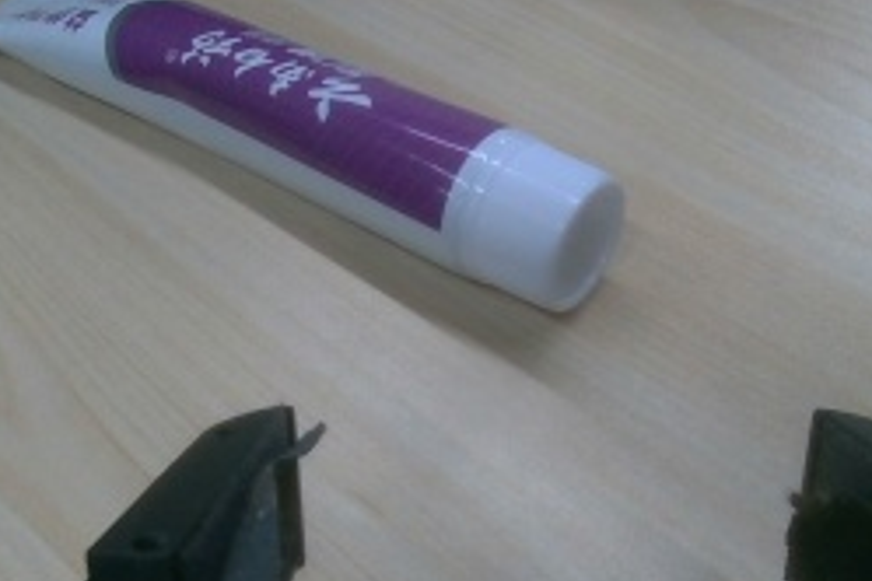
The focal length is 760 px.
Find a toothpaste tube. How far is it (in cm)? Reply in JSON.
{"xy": [436, 176], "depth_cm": 13.7}
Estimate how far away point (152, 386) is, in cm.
15.4
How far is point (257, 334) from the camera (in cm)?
15.9
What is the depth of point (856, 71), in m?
0.186
